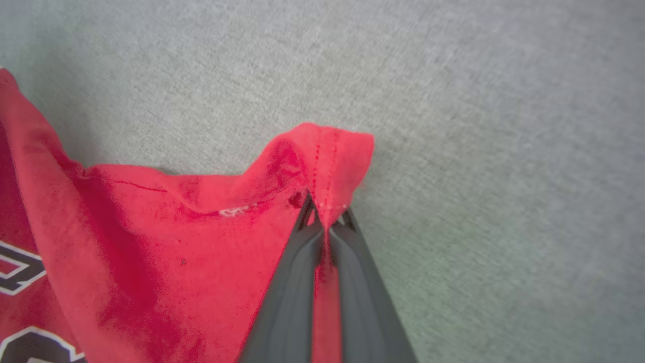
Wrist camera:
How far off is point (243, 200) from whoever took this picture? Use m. ~0.123 m.
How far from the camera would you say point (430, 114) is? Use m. ~0.114 m.
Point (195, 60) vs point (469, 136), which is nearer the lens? Point (469, 136).
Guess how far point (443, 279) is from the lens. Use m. ~0.105 m.
